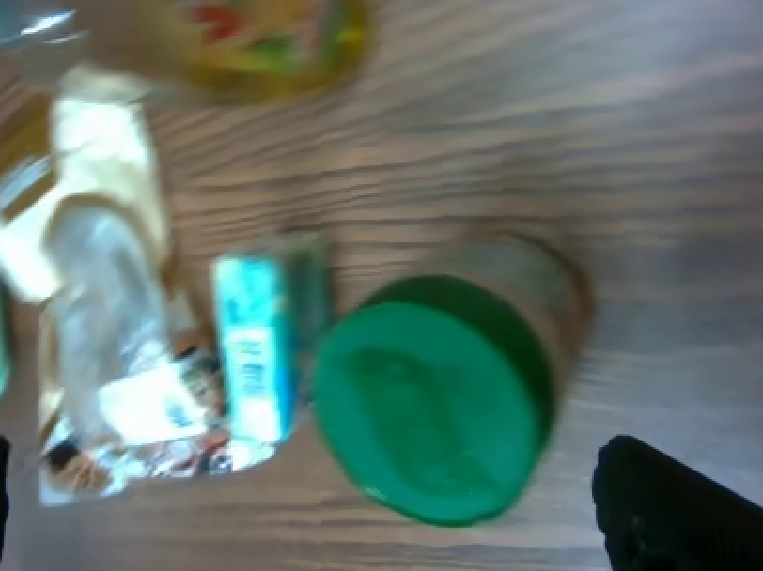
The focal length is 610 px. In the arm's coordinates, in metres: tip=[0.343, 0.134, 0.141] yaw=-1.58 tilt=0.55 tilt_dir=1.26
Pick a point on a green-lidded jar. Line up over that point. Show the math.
Green-lidded jar: at (444, 359)
Spot straight below the gripper: (460, 312)
Error right in the picture ≈ -0.001 m
Error up in the picture ≈ -0.011 m
Picture right, in the arm's axes = (cos(yaw), sin(yaw)) = (cos(-1.58), sin(-1.58)) = (-0.009, -1.000)
Picture up, in the arm's axes = (-sin(yaw), cos(yaw)) = (1.000, -0.009)
Move = error right × picture right + error up × picture up = -0.001 × (-0.009, -1.000) + (-0.011) × (1.000, -0.009) = (-0.011, 0.001) m
New position = tip + move = (0.343, 0.134) + (-0.011, 0.001) = (0.332, 0.135) m
Distance to move = √((-0.011)² + 0.001²) = 0.011 m
Lined up before the move (within 0.02 m)? 0.011 < 0.02, so yes
